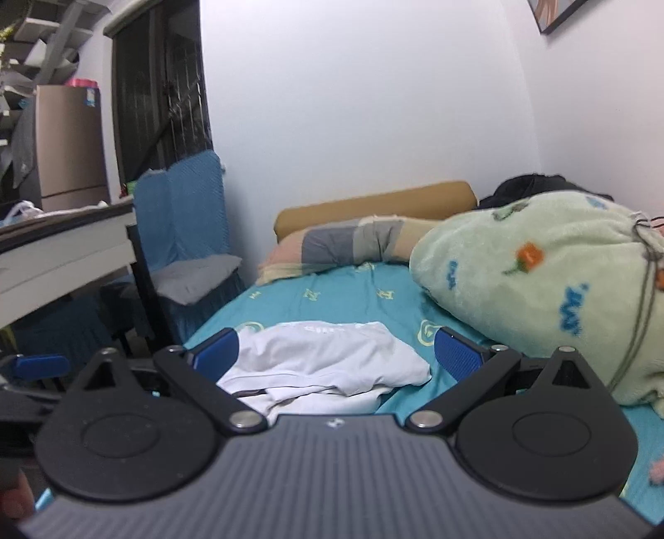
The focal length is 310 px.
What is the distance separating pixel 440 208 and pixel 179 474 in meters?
1.141

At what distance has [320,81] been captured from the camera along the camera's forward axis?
1175 mm

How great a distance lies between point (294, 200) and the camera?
138.3cm

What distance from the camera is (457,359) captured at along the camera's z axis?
0.365 ft

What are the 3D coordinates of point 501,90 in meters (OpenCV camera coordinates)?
(0.662, -0.697, 0.986)

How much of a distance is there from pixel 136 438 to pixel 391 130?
1.293m

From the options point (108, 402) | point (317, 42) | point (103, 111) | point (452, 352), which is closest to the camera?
point (108, 402)

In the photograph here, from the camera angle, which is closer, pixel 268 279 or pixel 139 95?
pixel 268 279

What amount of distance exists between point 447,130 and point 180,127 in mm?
1507

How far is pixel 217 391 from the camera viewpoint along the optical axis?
67 millimetres

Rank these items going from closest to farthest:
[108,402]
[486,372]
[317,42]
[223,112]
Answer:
[108,402] → [486,372] → [317,42] → [223,112]

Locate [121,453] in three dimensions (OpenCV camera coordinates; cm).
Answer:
(-4.0, 3.6, 3.9)

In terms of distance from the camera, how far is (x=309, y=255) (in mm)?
890

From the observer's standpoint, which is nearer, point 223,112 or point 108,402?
point 108,402

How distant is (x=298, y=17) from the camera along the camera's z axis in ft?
3.539

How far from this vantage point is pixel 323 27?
1.078 m

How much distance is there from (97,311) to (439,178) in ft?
5.200

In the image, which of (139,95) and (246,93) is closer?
(246,93)

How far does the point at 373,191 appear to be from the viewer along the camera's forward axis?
1.275 metres

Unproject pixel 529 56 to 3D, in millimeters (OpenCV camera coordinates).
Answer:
(774, -833, 858)

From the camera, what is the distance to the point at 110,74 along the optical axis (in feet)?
5.094

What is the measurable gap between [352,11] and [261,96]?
22.90 inches

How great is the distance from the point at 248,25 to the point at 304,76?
1.484ft
